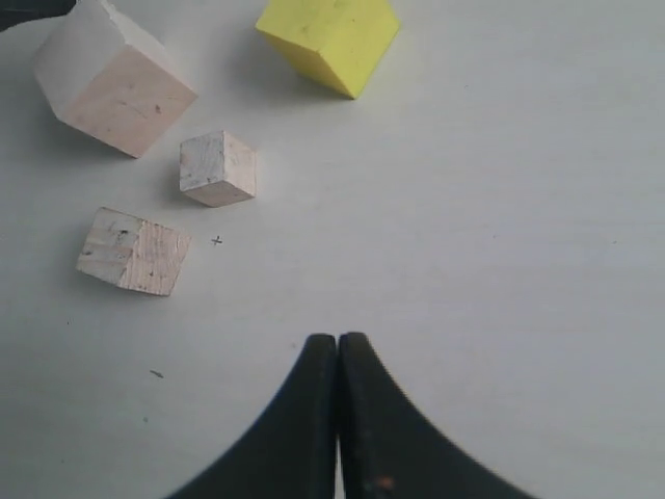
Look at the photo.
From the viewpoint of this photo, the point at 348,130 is 36.2 cm away.
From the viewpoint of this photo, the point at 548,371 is 27.0 cm away.
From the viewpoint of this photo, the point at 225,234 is 38.5 cm away.
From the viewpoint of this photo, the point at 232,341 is 35.9 cm away.
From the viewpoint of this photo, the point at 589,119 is 29.4 cm away.
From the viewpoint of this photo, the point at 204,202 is 38.3 cm away.
